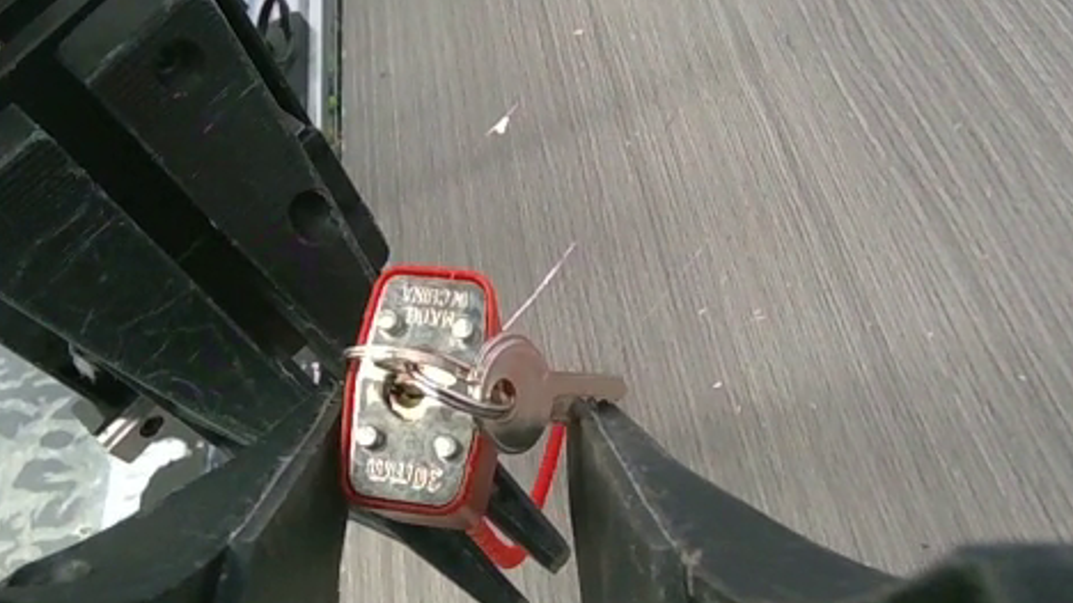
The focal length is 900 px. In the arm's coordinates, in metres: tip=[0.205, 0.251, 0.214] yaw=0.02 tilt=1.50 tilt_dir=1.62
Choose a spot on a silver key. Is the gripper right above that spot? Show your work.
Silver key: pixel (542, 388)
Where the gripper would land: (458, 407)
Gap right in the image ≈ 0.018 m
Gap up in the image ≈ -0.006 m, ignoring height (the point only appears above the landing spot because of the viewpoint)
Image right, in the arm's axes = (cos(yaw), sin(yaw)) = (cos(0.02), sin(0.02)) = (1.000, 0.020)
Image up, in the arm's axes = (-sin(yaw), cos(yaw)) = (-0.020, 1.000)
Move = gap right · image right + gap up · image up = 0.018 · (1.000, 0.020) + (-0.006) · (-0.020, 1.000) = (0.018, -0.006) m
Goal = tip + move = (0.205, 0.251) + (0.018, -0.006) = (0.223, 0.245) m
Distance to move = √(0.018² + (-0.006)²) = 0.019 m
Lined up (within 0.02 m)? 0.019 < 0.02, so yes
